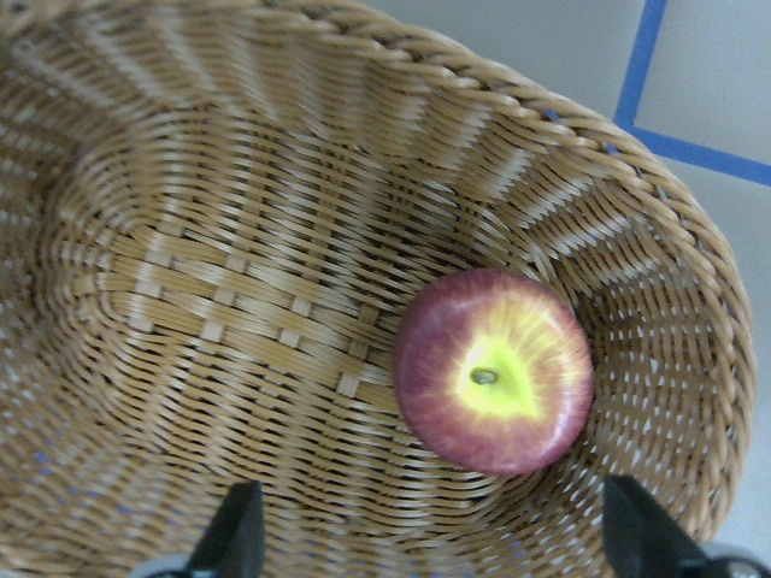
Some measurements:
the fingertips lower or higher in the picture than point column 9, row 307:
lower
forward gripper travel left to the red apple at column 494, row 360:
0.039 metres
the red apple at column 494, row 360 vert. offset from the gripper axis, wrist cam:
up: 0.030 metres
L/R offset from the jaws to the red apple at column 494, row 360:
right: 0.025 metres
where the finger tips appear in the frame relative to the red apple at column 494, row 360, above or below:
below
